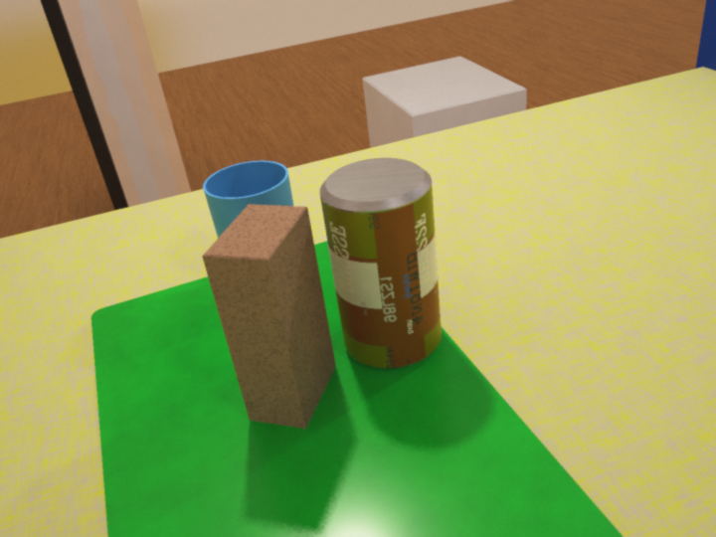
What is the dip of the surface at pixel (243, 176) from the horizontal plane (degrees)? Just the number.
89
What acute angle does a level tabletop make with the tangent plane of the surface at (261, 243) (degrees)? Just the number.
0
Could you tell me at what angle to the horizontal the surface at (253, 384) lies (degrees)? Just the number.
90
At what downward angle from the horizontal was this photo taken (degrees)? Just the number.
33
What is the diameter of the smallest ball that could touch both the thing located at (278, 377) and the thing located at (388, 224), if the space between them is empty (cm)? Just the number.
1.1
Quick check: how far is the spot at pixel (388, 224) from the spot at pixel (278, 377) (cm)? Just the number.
10.6
